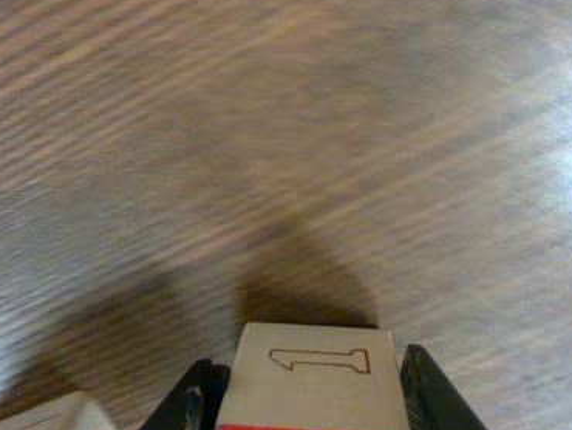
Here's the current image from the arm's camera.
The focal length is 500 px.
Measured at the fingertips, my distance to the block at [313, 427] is 0.8 in.
